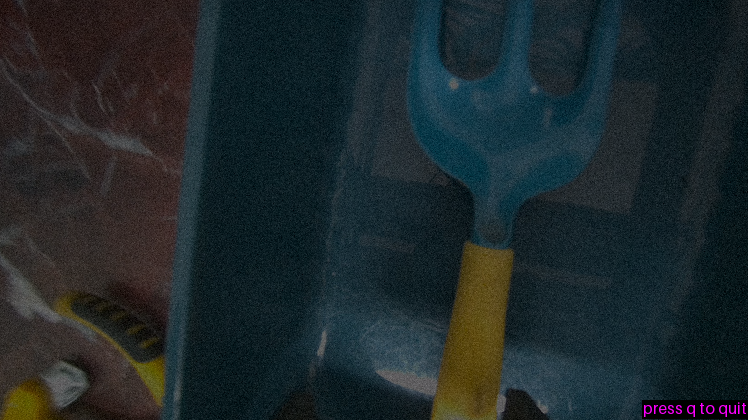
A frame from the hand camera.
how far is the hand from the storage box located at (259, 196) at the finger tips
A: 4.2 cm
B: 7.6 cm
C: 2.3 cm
B: 7.6 cm
